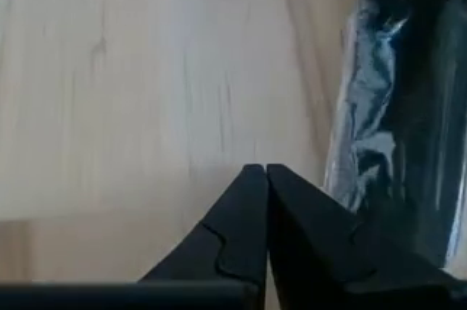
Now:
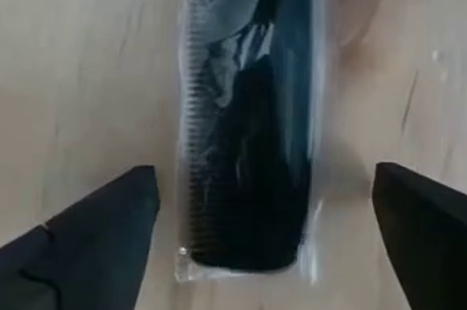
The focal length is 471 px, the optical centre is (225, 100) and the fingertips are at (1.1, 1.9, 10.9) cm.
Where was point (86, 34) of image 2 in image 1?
[184, 134]
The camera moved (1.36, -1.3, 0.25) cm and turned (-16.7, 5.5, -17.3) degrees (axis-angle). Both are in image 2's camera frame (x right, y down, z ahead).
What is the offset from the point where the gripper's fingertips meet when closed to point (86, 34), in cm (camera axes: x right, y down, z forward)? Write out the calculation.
Match in image 1: (184, 134)
Lens distortion: small
Corrected for the turn = (184, 134) rotated by (16.7, -5.5, 17.3) degrees = (149, -25)
Shift in x = 149 - 86 = 63 px
Pixels from centre = 149 - 225 = -76 px
Depth = (focal length * move right - pixels from centre * move ahead) / shift = (471 * 1.36 - (-76) * 0.25) / 63 = (640.56 - (-19)) / 63 = 659.56 / 63 = 10.5 cm
Right of the camera = (x - centre x) * depth / focal length = (86 - 225) * 10.5 / 471 = -3.1 cm
Down from the camera = (y - centre y) * depth / focal length = (34 - 100) * 10.5 / 471 = -1.5 cm
From the fingertips = (right, down, depth) - fingertips = (-3.1, -1.5, 10.5) - (1.1, 1.9, 10.9) = (-4.2, -3.4, -0.4) cm
Between the fingers? no
